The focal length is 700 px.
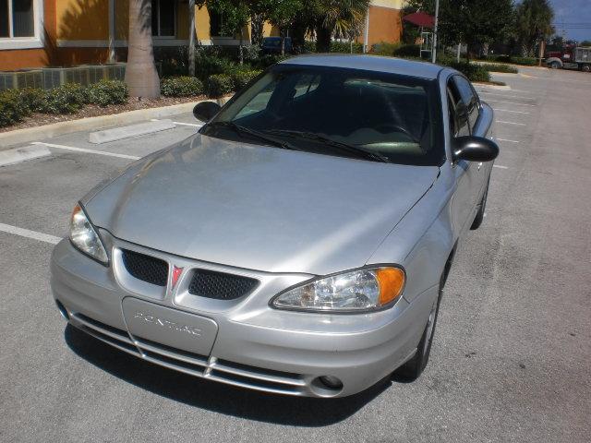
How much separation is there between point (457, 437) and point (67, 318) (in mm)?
1977

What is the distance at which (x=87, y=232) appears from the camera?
348 centimetres

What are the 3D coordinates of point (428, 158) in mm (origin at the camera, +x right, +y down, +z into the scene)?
(809, -383, 4246)

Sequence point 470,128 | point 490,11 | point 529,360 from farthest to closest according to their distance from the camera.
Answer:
point 490,11
point 470,128
point 529,360

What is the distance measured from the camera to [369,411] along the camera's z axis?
3482 millimetres

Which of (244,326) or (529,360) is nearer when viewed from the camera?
(244,326)

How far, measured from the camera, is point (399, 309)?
3.11 m

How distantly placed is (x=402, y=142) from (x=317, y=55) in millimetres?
1400

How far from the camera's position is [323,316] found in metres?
2.97

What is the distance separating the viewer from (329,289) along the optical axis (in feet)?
9.87

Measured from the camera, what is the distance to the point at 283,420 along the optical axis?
3359 mm

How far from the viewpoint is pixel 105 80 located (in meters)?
12.4

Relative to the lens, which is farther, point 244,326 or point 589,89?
point 589,89

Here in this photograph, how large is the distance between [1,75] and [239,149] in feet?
25.8

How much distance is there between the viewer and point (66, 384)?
3572 mm

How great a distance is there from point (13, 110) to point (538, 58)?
48395 mm

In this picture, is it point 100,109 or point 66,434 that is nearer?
point 66,434

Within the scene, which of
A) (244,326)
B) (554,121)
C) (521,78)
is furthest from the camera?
(521,78)

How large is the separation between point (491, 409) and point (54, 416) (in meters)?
2.16

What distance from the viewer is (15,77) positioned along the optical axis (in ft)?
35.9

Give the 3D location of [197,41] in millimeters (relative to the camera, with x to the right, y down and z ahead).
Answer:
(-2916, -5353, 20766)

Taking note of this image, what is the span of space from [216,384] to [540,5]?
5749cm

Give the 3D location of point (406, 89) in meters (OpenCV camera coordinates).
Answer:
(0.76, -0.90, 4.78)
